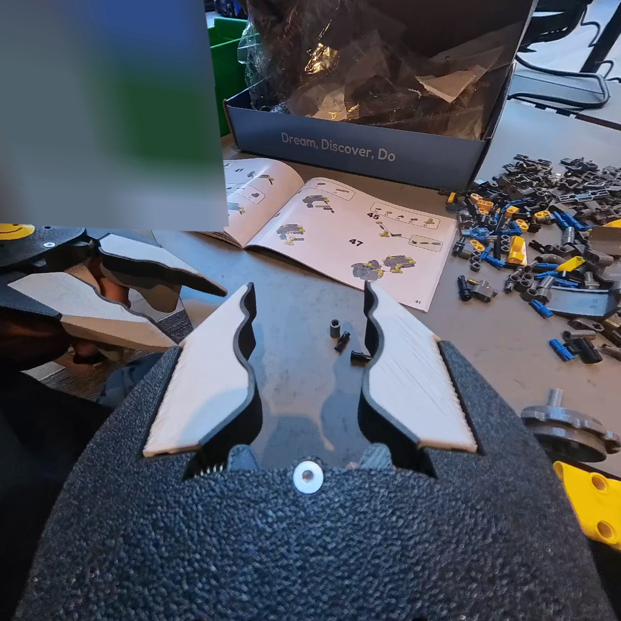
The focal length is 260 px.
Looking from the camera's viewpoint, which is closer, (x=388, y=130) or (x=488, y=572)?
(x=488, y=572)

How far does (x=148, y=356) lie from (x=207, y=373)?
345 millimetres

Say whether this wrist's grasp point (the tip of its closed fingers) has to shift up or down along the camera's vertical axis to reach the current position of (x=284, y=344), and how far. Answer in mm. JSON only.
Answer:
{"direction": "down", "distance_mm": 40}

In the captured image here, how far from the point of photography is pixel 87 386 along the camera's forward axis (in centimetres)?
92.3

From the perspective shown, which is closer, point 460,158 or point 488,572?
point 488,572

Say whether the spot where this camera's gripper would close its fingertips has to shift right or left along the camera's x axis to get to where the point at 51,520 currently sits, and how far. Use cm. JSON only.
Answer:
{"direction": "left", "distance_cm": 4.8}

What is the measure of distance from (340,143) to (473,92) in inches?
5.70

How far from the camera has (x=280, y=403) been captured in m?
0.174

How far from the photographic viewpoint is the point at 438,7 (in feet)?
0.919

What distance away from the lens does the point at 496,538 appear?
0.144 ft

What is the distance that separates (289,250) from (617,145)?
0.438 metres

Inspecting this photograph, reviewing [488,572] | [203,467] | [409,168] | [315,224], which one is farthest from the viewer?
[409,168]

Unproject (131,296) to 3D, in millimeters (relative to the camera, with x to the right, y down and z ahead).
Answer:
(-704, -57, 1023)

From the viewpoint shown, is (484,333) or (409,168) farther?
(409,168)

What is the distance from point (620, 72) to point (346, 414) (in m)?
3.040

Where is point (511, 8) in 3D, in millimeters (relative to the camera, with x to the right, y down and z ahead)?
(204, -306, 264)

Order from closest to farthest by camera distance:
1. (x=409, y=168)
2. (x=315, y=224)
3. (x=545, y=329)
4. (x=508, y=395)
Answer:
(x=508, y=395)
(x=545, y=329)
(x=315, y=224)
(x=409, y=168)

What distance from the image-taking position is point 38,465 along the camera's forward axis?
148 millimetres

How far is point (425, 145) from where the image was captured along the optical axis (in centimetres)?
26.7

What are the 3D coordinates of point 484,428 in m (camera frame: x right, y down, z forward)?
(0.043, 0.029, 0.065)

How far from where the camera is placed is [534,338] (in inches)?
7.35

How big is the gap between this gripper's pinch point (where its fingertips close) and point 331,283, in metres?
0.081

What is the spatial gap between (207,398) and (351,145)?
326 mm

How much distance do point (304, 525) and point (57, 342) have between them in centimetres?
26.2

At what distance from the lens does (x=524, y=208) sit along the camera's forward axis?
0.259 metres

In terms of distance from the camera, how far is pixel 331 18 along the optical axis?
289 millimetres

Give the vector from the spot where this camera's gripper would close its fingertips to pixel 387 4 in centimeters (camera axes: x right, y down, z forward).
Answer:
(8.5, -32.2, 13.3)
